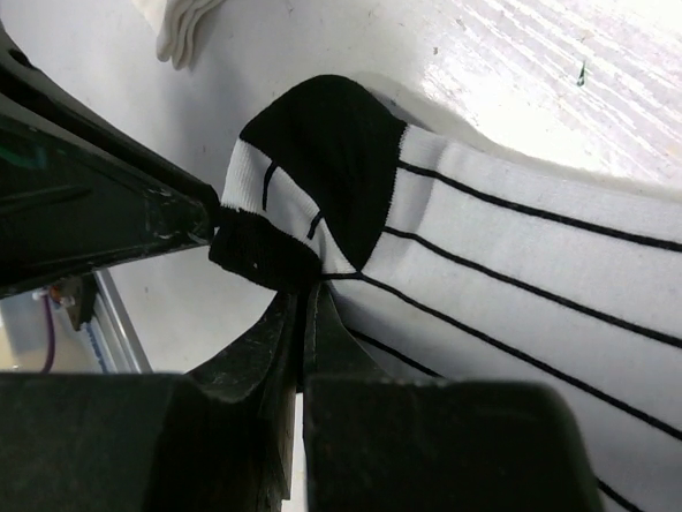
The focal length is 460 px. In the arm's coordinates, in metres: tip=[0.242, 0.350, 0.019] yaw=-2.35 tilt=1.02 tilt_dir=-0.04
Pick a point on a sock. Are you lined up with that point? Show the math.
Sock: at (478, 263)
Going straight down, the gripper lands at: (326, 288)
Gap right in the picture ~ 0.058 m
Gap up in the picture ~ 0.021 m
Picture right, in the arm's axes = (cos(yaw), sin(yaw)) = (cos(-2.35), sin(-2.35)) = (-0.703, -0.711)
Picture up, in the arm's axes = (-sin(yaw), cos(yaw)) = (0.711, -0.703)
Move = gap right * picture right + gap up * picture up = 0.058 * (-0.703, -0.711) + 0.021 * (0.711, -0.703) = (-0.026, -0.056) m
New position = tip + move = (0.242, 0.350) + (-0.026, -0.056) = (0.216, 0.294) m
Distance to move = sqrt((-0.026)**2 + (-0.056)**2) = 0.062 m
Lined up (within 0.02 m)? 0.062 >= 0.02, so no
